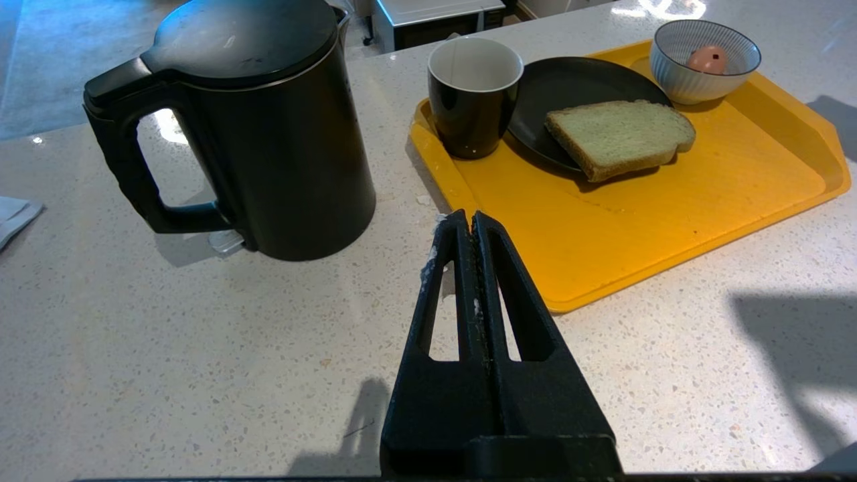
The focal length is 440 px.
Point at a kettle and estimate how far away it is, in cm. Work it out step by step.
Position in the image: (268, 127)
Edges: (102, 152), (355, 114)
Apparent span = sqrt((355 - 102)^2 + (152 - 114)^2) = 256 px
True span: about 16.7 cm
Distance = focal length * true span / apparent span = 440 * 16.7 / 256 = 28.7 cm
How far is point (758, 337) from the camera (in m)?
0.363
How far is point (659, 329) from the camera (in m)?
0.367
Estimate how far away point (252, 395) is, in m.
0.331
